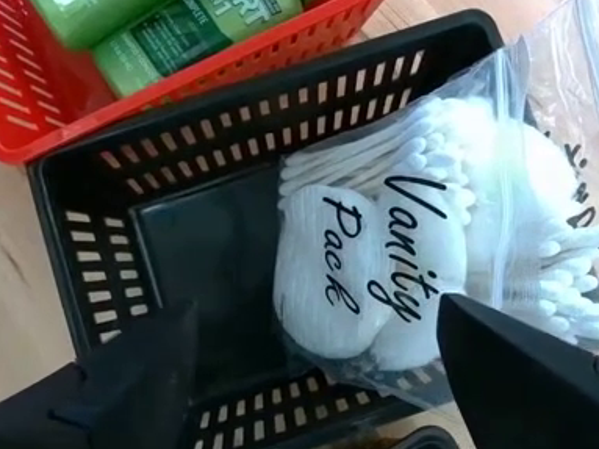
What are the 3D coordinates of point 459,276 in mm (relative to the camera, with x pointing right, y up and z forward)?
(44, -14, 144)

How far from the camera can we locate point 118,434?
2.53 inches

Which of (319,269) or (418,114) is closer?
(418,114)

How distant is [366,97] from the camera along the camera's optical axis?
0.19 meters

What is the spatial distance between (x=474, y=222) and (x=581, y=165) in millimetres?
34

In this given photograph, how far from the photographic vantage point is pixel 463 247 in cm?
14.4

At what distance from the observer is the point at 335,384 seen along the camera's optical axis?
0.18m

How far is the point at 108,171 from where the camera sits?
0.18 m

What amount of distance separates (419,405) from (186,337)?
0.277 feet

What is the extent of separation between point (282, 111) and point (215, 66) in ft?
0.10

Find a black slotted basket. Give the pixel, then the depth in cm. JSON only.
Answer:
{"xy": [88, 255], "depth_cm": 16.9}

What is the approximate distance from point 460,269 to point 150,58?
0.13m

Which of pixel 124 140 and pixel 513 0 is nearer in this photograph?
pixel 124 140

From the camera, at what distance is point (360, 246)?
0.16m

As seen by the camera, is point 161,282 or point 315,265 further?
point 161,282

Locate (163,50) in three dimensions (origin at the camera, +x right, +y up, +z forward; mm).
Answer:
(-50, 64, 187)

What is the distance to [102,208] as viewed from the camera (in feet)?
0.60

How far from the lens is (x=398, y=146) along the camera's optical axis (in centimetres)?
15.3
